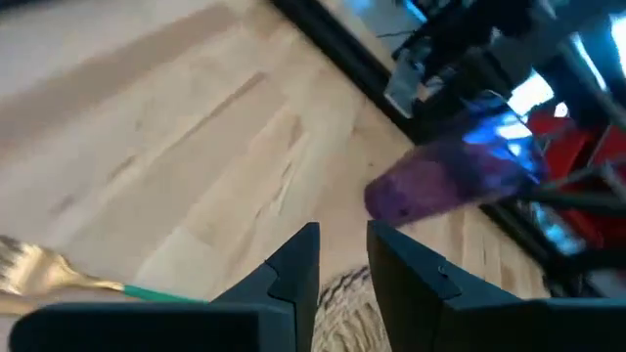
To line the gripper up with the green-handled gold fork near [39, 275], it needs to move 158 mm left.
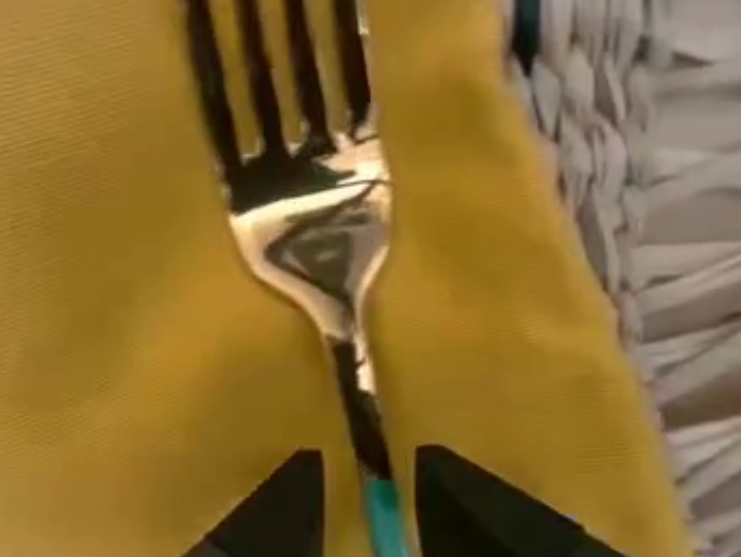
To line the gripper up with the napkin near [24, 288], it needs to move 55 mm left.
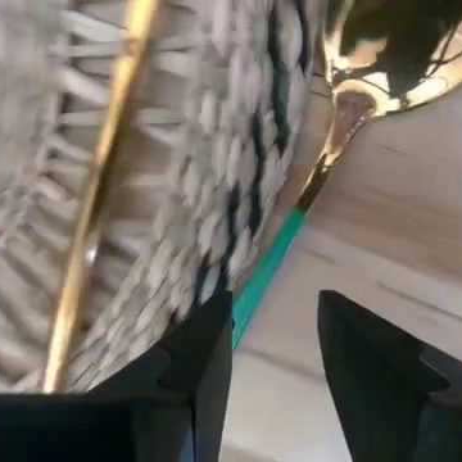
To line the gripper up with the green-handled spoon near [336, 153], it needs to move 16 mm right.
